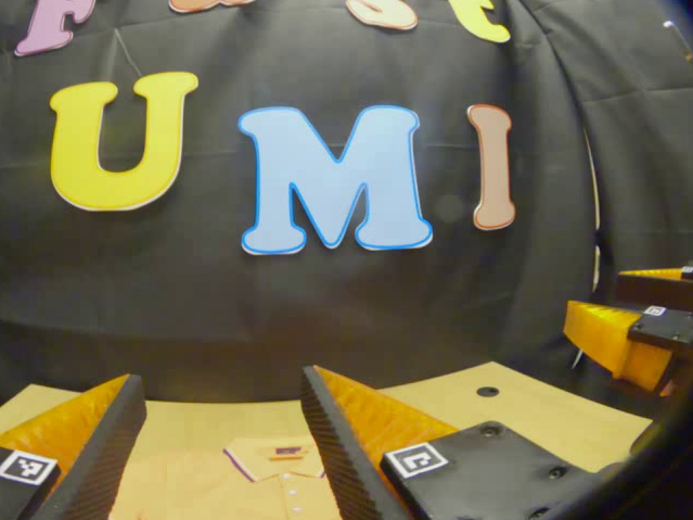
[request] The spot at pixel <3, 122> — depth?
[reply] 44.2 cm
[request] Estimate the distance between the camera and the spot at pixel <216, 416>.
[reply] 58.8 cm
[request] Estimate depth: the spot at pixel <345, 125>.
[reply] 71.3 cm
[request] From this vantage point, how far off is the spot at pixel <256, 140>?
[reply] 64.6 cm
[request] what depth is the spot at pixel <86, 208> at
[reply] 53.9 cm
[request] Hey, which is nearer the camera, the spot at pixel <77, 442> or the spot at pixel <291, 478>?
[reply] The spot at pixel <77, 442>
[request] Can you estimate how far the spot at pixel <77, 442> is from the spot at pixel <291, 478>?
[reply] 46.7 cm
